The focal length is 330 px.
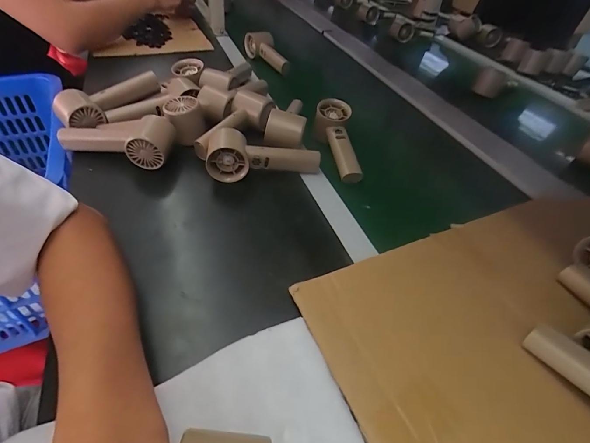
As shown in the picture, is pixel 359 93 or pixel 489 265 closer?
pixel 489 265

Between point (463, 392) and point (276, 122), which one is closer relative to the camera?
point (463, 392)

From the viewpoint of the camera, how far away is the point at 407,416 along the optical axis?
10.38 inches

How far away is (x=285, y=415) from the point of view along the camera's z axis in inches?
10.16

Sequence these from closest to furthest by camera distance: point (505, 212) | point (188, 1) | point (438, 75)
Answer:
point (505, 212) < point (188, 1) < point (438, 75)

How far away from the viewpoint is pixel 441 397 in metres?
0.273

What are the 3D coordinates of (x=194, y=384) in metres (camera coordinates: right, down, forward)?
(-0.081, 0.132, 0.265)

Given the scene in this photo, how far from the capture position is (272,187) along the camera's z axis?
1.527 feet

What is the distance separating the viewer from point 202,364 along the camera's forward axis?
27.6 centimetres

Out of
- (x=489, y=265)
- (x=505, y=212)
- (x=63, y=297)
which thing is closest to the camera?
(x=63, y=297)

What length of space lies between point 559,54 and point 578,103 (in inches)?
9.30

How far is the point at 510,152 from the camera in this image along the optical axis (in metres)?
0.654

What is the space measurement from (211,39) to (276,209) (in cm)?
64.3

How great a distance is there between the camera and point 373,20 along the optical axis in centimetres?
126.6

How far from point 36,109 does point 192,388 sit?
0.699 metres

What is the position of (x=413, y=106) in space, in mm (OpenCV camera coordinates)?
(266, -258, 739)

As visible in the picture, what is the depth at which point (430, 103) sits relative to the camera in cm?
82.6

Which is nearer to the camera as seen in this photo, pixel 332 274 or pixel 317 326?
pixel 317 326

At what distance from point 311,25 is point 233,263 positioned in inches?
40.35

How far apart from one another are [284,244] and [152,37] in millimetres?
736

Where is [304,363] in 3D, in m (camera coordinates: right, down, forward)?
(0.008, 0.122, 0.283)

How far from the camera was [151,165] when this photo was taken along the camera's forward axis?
1.516ft

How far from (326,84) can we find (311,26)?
34.5 centimetres
